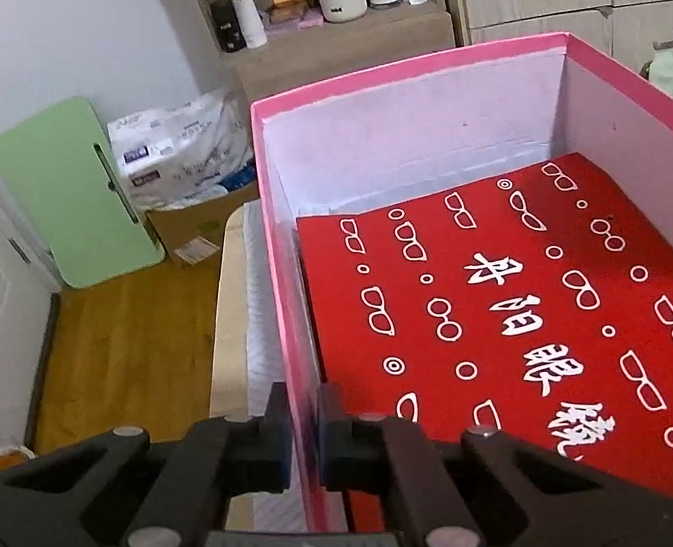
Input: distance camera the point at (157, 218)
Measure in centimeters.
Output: Its depth is about 126.9cm.
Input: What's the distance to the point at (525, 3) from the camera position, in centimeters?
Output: It's roughly 86.6cm from the lens.
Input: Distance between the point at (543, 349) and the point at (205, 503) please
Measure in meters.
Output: 0.179m or so.
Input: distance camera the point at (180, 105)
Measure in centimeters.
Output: I'd say 111.8cm.
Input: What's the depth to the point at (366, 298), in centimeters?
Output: The camera is 25.1cm from the point at (366, 298).
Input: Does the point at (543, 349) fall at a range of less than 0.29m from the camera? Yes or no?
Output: Yes.
